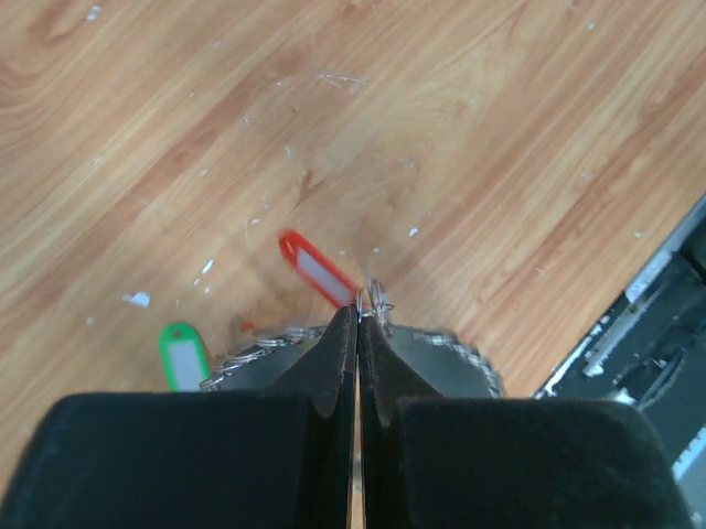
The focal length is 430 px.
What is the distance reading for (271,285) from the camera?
0.26 metres

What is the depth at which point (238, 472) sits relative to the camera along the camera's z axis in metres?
0.03

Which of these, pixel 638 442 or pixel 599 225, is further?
pixel 599 225

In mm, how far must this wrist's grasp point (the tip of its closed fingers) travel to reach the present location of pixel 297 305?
116

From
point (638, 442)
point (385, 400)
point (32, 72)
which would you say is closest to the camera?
point (638, 442)

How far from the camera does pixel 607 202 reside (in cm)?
29.5

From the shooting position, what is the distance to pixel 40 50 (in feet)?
0.76

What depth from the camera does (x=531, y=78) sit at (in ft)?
0.93

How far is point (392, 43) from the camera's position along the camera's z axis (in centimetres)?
26.6

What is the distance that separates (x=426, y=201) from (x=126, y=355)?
200 mm

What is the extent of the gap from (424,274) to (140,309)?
16.9cm

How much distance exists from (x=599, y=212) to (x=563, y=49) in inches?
4.44

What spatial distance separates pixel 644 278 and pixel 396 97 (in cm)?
21.5

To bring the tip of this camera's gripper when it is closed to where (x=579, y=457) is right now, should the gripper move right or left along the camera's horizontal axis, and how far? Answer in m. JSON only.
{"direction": "right", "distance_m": 0.017}

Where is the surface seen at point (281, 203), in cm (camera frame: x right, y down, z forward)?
(-4.6, -3.9, 25.7)

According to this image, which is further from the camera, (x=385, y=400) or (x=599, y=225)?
(x=599, y=225)

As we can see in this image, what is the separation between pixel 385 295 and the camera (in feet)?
0.88

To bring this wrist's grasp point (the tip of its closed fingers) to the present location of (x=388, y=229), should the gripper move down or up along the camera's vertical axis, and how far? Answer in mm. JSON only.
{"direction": "up", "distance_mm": 43}

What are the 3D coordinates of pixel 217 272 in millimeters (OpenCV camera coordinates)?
(-83, 2, 251)

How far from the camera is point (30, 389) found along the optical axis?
235mm

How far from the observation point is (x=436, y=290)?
10.83 inches

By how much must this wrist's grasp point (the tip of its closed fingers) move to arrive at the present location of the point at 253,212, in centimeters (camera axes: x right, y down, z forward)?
(-6.2, -5.2, 10.4)

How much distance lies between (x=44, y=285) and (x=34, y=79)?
11.2 centimetres

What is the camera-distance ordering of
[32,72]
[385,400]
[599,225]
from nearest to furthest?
[385,400]
[32,72]
[599,225]

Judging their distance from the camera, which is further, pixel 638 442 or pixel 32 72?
pixel 32 72

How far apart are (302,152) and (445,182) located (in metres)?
0.09

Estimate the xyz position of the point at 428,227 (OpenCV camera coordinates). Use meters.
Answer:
(0.043, -0.026, 0.273)
